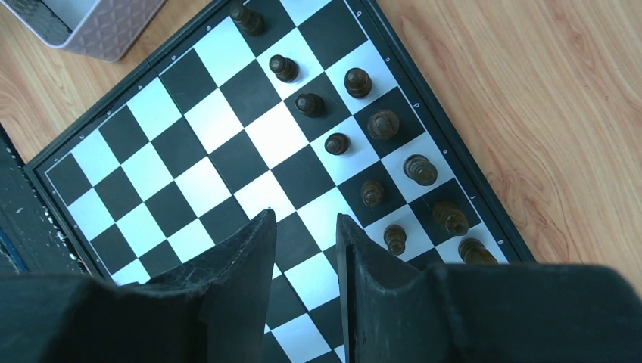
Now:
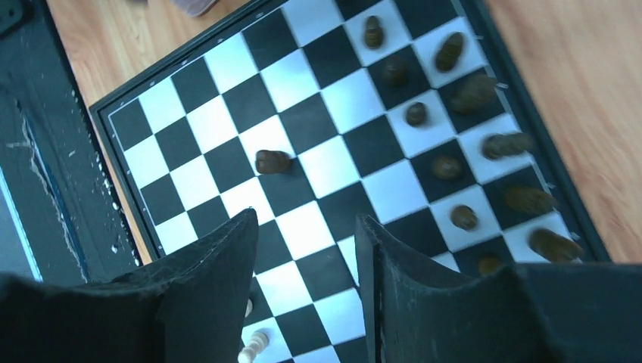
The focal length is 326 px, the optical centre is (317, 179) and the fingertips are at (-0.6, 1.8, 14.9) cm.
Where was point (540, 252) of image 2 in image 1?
[466, 262]
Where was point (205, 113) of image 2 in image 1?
[138, 162]
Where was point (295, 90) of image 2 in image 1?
[220, 130]
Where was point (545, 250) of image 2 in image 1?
[469, 260]
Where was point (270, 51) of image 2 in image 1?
[190, 95]
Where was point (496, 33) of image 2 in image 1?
[405, 52]
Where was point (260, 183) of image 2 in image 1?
[202, 224]
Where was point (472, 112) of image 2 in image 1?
[389, 135]
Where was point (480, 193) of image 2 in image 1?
[408, 211]
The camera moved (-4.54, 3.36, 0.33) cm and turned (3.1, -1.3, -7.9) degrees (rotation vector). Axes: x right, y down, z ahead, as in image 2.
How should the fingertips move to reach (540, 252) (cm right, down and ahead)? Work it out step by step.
Match in image 1: (466, 262)
Lens distortion: small
Corrected for the turn = (466, 262) rotated by (-3.1, 1.3, 7.9) degrees = (463, 303)
Parallax in x = 463 - 540 = -77 px
Pixels from centre = 463 - 317 = 146 px
Depth = (focal length * move right - pixels from centre * move ahead) / parallax = (326 * (-4.54) - 146 * 0.33) / (-77) = (-1480.04 - 48.18) / (-77) = -1528.22 / (-77) = 19.8 cm
Right of the camera: about 13.7 cm
Down from the camera: about 4.5 cm
From the fingertips = (right, down, depth) - fingertips = (13.7, 4.5, 19.8) - (-0.6, 1.8, 14.9) = (14.3, 2.7, 4.9) cm
Would closing now pinch that exact spot? no
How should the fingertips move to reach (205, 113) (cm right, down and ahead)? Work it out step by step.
Match in image 1: (138, 162)
Lens distortion: small
Corrected for the turn = (138, 162) rotated by (-3.1, 1.3, 7.9) degrees = (151, 156)
Parallax in x = 151 - 205 = -54 px
Pixels from centre = 151 - 317 = -166 px
Depth = (focal length * move right - pixels from centre * move ahead) / parallax = (326 * (-4.54) - (-166) * 0.33) / (-54) = (-1480.04 - (-54.78)) / (-54) = -1425.26 / (-54) = 26.4 cm
Right of the camera = (x - centre x) * depth / focal length = (205 - 317) * 26.4 / 326 = -9.1 cm
Down from the camera = (y - centre y) * depth / focal length = (113 - 179) * 26.4 / 326 = -5.3 cm
From the fingertips = (right, down, depth) - fingertips = (-9.1, -5.3, 26.4) - (-0.6, 1.8, 14.9) = (-8.5, -7.1, 11.5) cm
Would closing now pinch that exact spot? no
